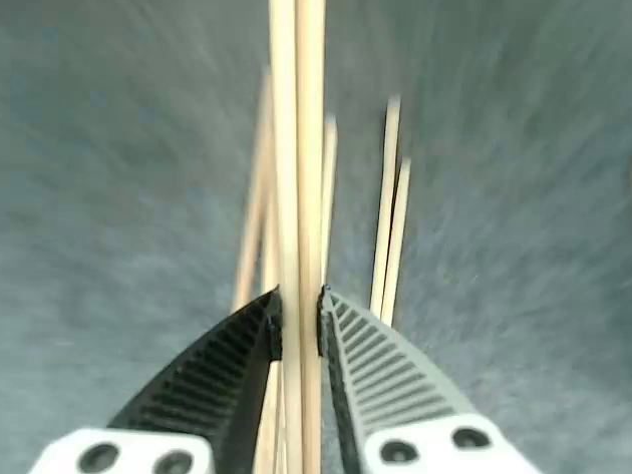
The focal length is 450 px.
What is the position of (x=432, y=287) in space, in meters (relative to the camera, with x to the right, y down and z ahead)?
(0.056, 0.024, 0.218)

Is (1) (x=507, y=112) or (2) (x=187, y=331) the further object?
(2) (x=187, y=331)

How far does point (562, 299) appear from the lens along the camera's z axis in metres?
0.209

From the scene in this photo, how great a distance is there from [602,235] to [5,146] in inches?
11.90

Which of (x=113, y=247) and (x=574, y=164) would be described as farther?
(x=113, y=247)

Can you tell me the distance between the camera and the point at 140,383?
0.253 m

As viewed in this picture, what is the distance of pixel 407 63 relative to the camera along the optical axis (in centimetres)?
20.4

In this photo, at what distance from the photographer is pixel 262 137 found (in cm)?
22.1

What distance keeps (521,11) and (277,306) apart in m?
0.165

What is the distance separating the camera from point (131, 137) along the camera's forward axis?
0.233m

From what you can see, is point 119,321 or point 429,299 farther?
point 119,321

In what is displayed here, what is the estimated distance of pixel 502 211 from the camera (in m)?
0.208

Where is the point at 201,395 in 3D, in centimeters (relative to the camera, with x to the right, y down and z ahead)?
(-2.3, 3.1, 8.9)

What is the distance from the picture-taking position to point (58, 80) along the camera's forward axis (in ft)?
0.765

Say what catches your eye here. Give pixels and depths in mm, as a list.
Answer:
- grey bench (516, 195): 206 mm

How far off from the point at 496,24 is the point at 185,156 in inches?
6.14

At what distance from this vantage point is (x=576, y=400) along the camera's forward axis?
213mm

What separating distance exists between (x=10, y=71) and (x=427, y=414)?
0.265 meters
